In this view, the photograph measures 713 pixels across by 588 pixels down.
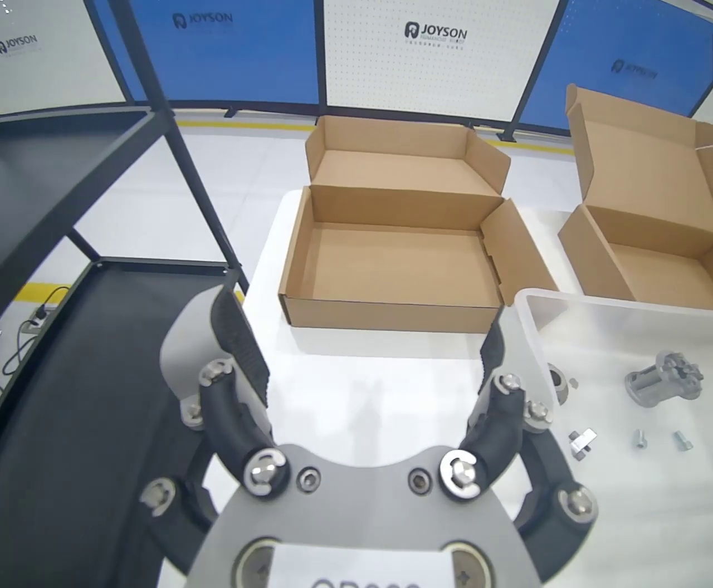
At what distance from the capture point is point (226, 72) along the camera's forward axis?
5.375 feet

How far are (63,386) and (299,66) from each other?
2008 mm

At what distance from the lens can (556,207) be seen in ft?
5.007

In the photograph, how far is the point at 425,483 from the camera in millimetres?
61

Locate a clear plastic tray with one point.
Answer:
(528, 304)

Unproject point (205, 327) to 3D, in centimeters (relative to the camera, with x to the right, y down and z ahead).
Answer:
(-4.8, 1.1, 8.8)

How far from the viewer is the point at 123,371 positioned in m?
0.502

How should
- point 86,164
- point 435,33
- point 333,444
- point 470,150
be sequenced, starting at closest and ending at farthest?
point 333,444
point 86,164
point 470,150
point 435,33

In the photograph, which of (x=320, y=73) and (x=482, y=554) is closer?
(x=482, y=554)

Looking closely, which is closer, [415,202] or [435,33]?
[415,202]

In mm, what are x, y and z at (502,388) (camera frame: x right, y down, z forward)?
(46, 28, 79)

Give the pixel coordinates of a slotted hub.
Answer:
[664,375]

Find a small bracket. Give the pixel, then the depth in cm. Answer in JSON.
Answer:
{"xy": [581, 439], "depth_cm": 26.5}

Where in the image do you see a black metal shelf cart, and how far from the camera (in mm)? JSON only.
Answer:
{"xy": [72, 313], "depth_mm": 572}

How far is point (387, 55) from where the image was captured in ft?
5.139

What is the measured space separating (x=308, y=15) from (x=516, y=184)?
5.216 feet

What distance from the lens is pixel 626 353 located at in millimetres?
340

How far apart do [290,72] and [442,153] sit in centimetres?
167.3

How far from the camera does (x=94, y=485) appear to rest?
1.262 feet

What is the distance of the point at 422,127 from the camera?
54.7cm

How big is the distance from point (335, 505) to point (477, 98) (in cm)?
235.2
